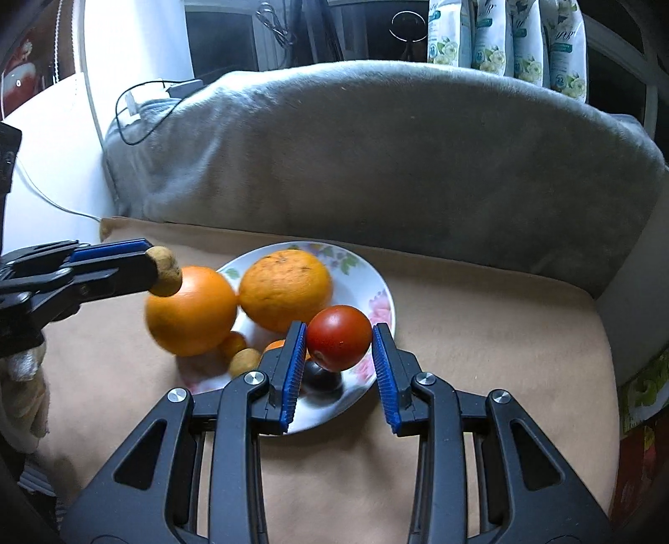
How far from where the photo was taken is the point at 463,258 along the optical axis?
22.7cm

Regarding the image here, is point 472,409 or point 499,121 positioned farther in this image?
point 499,121

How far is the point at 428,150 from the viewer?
174 millimetres

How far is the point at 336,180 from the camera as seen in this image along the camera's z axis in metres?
0.216

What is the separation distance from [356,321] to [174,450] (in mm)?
90

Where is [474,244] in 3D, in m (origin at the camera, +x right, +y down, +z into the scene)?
(0.126, -0.018, 0.212)

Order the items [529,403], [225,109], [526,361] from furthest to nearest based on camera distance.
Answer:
1. [225,109]
2. [526,361]
3. [529,403]

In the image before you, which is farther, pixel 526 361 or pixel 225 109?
pixel 225 109

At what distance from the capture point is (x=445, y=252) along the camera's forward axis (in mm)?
230

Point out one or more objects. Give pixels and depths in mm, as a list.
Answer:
- brown-green fruit [165, 271]: 106 mm
- tomato [340, 337]: 108 mm
- smooth orange [192, 312]: 142 mm
- dark fruit [323, 379]: 138 mm

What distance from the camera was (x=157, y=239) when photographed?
0.340 m

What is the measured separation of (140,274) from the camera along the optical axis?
9.3 centimetres

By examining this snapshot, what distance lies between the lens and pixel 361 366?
0.158 metres

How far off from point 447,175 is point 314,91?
0.124m

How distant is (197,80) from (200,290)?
1.277ft

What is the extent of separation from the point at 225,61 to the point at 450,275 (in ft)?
3.138

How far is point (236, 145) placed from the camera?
21.4 cm

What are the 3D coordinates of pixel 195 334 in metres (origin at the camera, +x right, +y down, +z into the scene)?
(-0.090, 0.044, 0.143)
